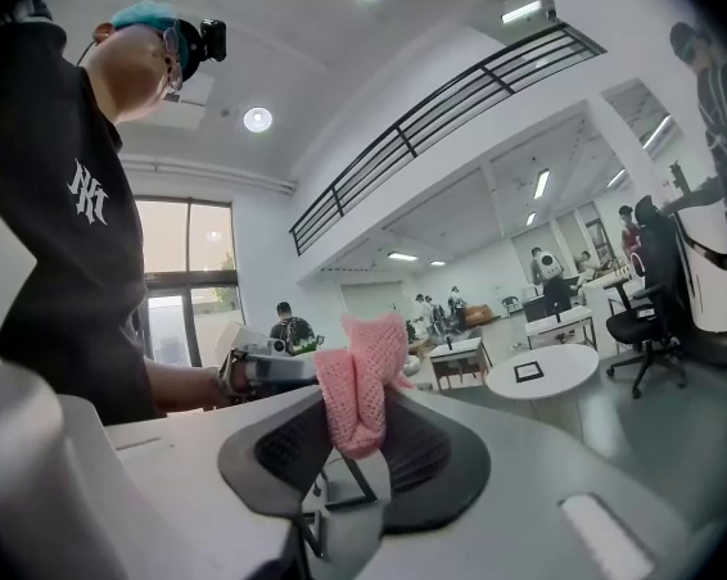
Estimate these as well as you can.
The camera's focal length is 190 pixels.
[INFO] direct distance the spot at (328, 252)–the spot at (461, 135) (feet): 8.8
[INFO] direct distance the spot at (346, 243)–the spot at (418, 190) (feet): 4.6
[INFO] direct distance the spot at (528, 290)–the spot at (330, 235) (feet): 20.5
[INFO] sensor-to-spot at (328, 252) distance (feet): 11.2
